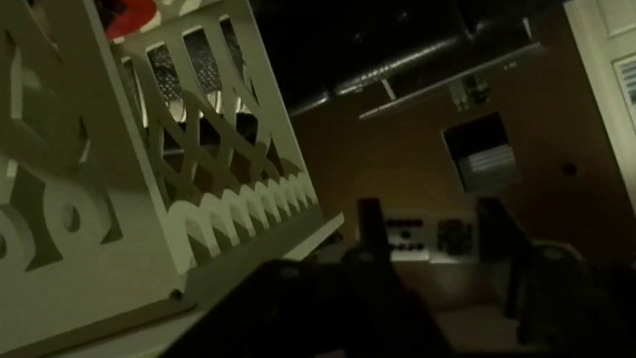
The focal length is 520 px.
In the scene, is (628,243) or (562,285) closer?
(562,285)

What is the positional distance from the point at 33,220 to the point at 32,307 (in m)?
0.057

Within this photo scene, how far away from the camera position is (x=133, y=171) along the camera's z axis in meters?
0.331

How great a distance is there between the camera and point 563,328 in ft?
0.303

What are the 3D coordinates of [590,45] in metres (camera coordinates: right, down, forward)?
(1.732, -0.846, 3.244)

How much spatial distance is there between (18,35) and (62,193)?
10.5 cm

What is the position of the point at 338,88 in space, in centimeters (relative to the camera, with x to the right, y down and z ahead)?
(8.6, -36.6, 210.2)

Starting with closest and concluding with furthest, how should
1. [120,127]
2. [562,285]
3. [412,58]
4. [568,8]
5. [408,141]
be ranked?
[562,285]
[120,127]
[412,58]
[568,8]
[408,141]

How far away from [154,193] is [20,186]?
10.1cm

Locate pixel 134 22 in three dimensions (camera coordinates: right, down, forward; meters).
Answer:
(-0.185, -0.158, 0.531)

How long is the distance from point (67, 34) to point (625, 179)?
3.606 meters

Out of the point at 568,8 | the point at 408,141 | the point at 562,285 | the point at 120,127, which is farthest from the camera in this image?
the point at 408,141

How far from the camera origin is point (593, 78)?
326.0cm

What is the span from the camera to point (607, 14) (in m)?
3.183

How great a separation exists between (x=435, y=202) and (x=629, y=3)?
70.07 inches

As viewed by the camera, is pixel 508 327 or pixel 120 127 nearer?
pixel 120 127

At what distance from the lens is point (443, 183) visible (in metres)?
3.806

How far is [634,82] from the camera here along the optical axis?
3166 mm

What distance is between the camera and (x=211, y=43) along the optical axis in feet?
2.360

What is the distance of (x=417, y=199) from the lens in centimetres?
390.8

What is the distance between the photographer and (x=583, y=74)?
3.282m

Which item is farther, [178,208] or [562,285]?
[178,208]

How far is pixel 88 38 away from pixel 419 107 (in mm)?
3615
